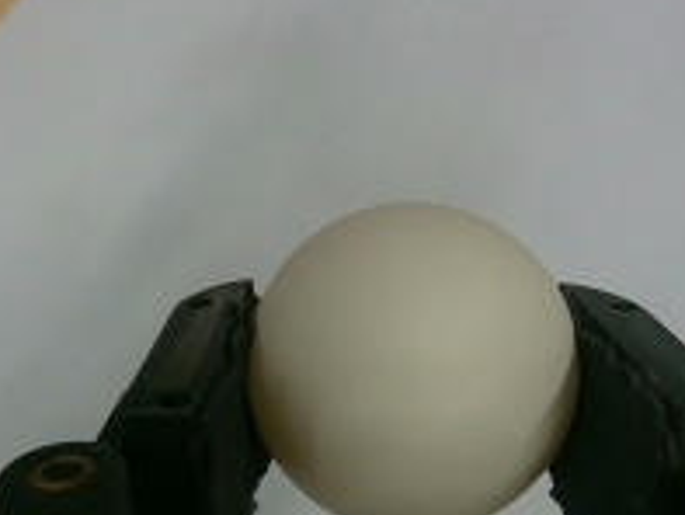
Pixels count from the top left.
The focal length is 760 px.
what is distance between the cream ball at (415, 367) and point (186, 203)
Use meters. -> 0.180
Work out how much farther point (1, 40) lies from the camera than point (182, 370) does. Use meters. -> 0.186
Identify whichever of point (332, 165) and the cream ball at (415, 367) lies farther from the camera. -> point (332, 165)
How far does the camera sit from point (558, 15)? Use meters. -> 0.263
